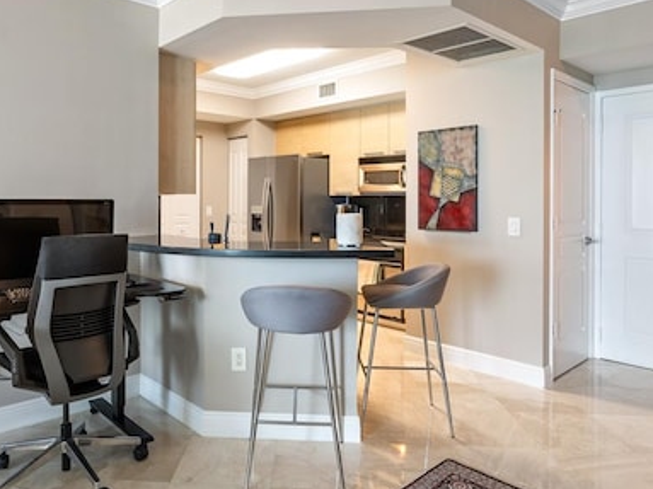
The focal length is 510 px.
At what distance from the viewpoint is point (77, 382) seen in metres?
2.11

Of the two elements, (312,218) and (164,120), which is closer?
(164,120)

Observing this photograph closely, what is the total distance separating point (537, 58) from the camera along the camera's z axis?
3.58m

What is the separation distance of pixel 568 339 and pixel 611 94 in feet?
6.30

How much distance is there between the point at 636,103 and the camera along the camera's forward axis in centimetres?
409

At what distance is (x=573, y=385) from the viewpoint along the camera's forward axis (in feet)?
12.6

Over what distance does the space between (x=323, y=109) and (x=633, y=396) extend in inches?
146

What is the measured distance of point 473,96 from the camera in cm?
390

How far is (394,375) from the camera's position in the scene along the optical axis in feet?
12.6

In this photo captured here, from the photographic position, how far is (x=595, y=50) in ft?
11.8

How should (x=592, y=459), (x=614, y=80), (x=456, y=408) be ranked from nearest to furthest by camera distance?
(x=592, y=459), (x=456, y=408), (x=614, y=80)

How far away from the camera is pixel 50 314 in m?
1.97

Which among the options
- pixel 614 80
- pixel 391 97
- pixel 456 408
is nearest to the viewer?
pixel 456 408

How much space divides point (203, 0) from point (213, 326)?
6.15 ft

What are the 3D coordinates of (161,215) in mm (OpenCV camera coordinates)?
(-1187, -208, 3504)

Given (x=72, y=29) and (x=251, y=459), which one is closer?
(x=251, y=459)

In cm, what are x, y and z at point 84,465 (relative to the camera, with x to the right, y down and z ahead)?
(-104, 94, 214)

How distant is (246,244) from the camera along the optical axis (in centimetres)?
292

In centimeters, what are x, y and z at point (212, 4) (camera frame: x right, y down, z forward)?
(-66, -137, 275)

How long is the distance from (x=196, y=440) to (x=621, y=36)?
11.9ft

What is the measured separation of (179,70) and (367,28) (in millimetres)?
1401

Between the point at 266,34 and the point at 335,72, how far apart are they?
222 centimetres
